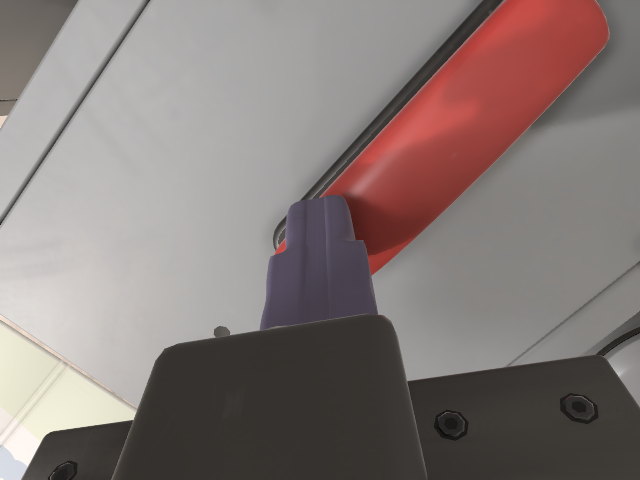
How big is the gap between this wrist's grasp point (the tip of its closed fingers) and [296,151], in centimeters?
5.4

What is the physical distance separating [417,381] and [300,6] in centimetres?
15.8

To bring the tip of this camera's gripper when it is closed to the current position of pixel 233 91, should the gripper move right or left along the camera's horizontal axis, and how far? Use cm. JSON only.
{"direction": "left", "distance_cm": 3.8}

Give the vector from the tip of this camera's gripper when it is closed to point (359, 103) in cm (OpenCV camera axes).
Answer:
(1.5, -5.5, 3.0)

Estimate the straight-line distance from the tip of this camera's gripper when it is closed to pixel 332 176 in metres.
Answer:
0.041

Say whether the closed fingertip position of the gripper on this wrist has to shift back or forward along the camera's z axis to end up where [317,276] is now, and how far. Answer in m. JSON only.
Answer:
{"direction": "back", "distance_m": 0.043}

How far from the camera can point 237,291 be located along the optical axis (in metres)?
0.221

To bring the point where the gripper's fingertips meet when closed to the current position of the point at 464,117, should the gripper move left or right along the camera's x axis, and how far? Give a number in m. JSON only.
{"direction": "right", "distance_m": 0.045}

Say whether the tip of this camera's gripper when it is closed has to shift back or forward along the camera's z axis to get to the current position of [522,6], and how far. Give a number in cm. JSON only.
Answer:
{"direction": "back", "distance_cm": 2.2}

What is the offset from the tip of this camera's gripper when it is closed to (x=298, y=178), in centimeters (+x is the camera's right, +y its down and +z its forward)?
(-1.1, -2.5, 4.2)

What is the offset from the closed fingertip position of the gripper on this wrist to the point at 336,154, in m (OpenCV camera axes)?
(0.006, -0.034, 0.038)

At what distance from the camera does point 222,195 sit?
204 millimetres

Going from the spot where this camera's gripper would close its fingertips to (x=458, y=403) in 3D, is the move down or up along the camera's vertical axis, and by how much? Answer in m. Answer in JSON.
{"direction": "down", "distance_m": 0.028}

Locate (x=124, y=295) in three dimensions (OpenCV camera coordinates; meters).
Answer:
(-0.098, 0.028, 0.224)

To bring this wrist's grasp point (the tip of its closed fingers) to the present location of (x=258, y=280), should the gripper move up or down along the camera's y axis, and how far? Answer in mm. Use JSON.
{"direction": "down", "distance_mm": 23}

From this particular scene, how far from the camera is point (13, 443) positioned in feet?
3.500

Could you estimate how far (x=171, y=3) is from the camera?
7.03 inches

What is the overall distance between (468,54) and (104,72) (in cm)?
14.6

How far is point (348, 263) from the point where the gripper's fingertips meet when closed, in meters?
0.044
